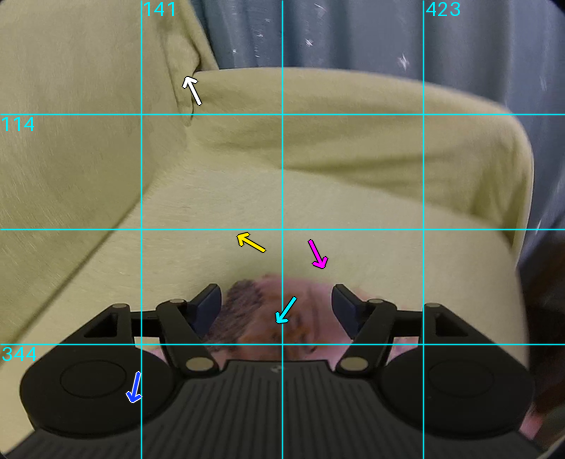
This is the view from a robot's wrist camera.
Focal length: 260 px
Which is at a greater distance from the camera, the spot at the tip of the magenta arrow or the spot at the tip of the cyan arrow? the spot at the tip of the magenta arrow
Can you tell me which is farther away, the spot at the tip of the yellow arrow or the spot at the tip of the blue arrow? the spot at the tip of the yellow arrow
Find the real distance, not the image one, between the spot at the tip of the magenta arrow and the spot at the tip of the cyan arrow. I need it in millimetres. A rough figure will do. 95mm
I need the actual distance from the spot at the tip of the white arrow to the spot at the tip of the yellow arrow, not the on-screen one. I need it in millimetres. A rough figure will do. 317mm
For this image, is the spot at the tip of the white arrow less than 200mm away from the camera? nope
